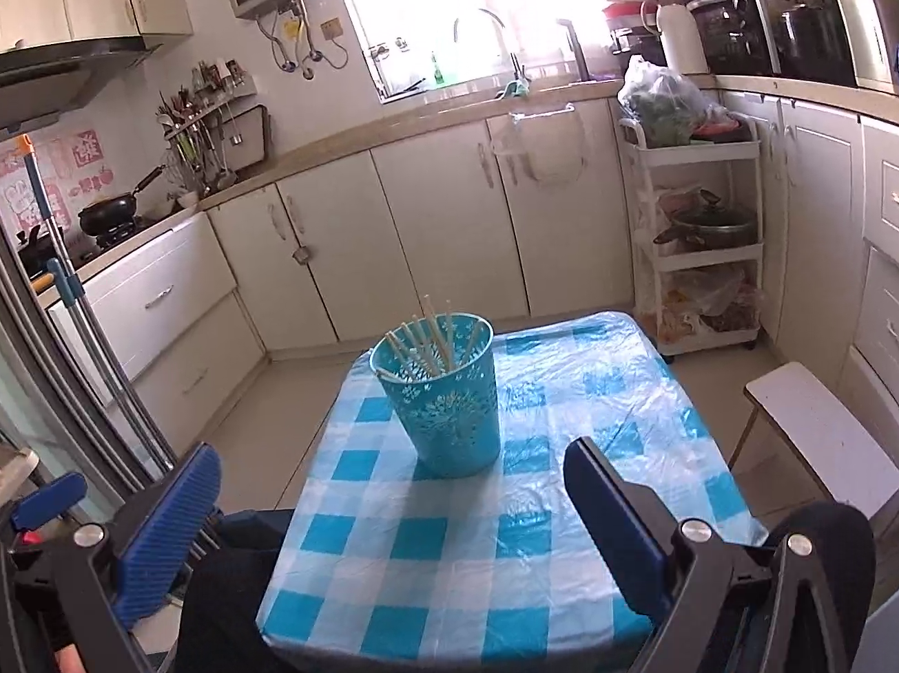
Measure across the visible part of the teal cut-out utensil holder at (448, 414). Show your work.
True span: about 10.7 cm
Edges: (397, 416), (495, 383)
Span in the image = sqrt((495 - 397)^2 + (416 - 383)^2) = 103 px
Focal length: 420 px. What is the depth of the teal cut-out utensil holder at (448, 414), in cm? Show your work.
Depth = focal length * true span / span in the image = 420 * 10.7 / 103 = 43.6 cm
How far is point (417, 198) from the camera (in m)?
1.27
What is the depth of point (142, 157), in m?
1.77
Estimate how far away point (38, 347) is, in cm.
38.1
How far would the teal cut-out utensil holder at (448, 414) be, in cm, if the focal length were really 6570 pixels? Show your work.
Depth = focal length * true span / span in the image = 6570 * 10.7 / 103 = 682.5 cm
